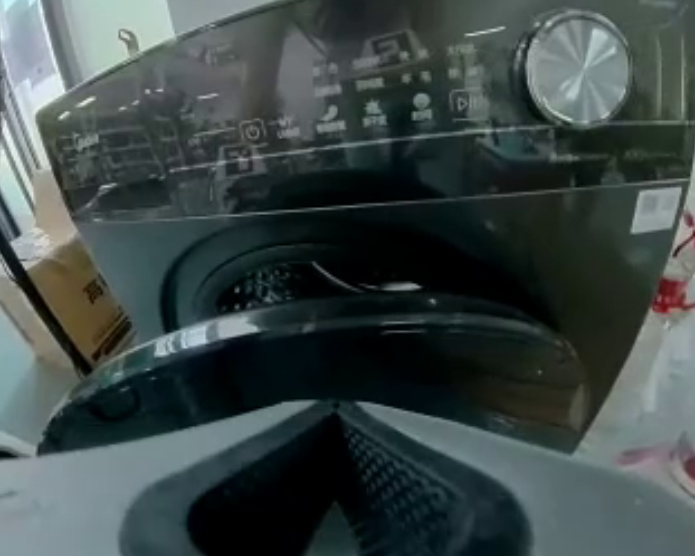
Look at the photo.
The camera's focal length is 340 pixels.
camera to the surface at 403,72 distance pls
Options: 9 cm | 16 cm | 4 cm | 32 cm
16 cm
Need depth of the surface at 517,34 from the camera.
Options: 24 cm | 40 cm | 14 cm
14 cm
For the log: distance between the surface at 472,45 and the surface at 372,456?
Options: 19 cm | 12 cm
19 cm
